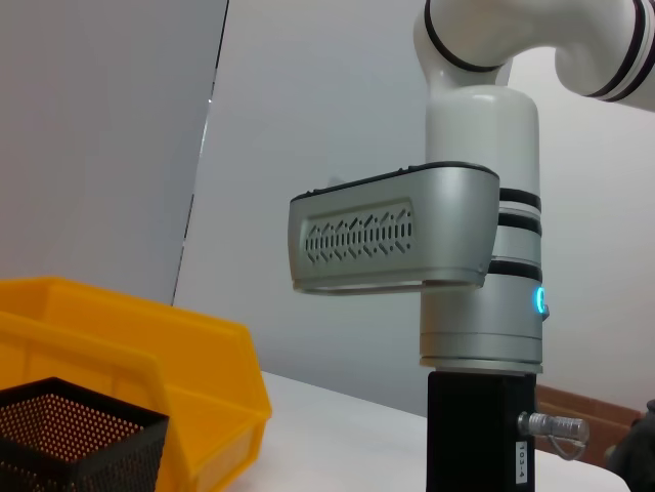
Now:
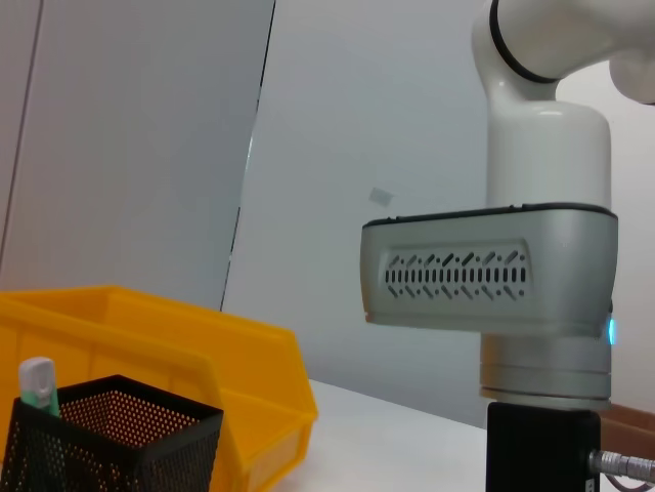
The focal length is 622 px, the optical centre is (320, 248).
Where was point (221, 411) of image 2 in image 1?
[166, 417]
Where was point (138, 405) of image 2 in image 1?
[76, 410]
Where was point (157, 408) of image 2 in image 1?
[96, 413]
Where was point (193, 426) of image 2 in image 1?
[136, 434]
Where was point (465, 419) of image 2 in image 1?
[417, 411]
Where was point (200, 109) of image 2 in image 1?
[151, 90]
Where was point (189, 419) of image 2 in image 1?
[132, 426]
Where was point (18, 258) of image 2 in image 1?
out of view
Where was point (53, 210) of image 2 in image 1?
out of view
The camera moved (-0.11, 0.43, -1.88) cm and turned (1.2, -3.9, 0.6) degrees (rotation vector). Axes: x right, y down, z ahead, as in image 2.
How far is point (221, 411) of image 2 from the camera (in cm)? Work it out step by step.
Match in image 1: (166, 417)
Lens distortion: small
Corrected for the turn = (166, 417) rotated by (-1.2, 3.9, -0.6) degrees = (211, 430)
Parallax in y = 430 - 411 = 19 px
Pixels from centre = 430 - 248 = 182 px
Depth = (focal length * move down - pixels from centre * move ahead) / parallax = (622 * 0.43 - 182 * (-1.88)) / 19 = (267.46 - (-342.16)) / 19 = 609.62 / 19 = 32.1 cm
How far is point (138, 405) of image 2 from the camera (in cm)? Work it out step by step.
Match in image 1: (76, 410)
Lens distortion: small
Corrected for the turn = (76, 410) rotated by (-1.2, 3.9, -0.6) degrees = (124, 422)
Parallax in y = 422 - 405 = 17 px
Pixels from centre = 422 - 248 = 174 px
Depth = (focal length * move down - pixels from centre * move ahead) / parallax = (622 * 0.43 - 174 * (-1.88)) / 17 = (267.46 - (-327.12)) / 17 = 594.58 / 17 = 35.0 cm
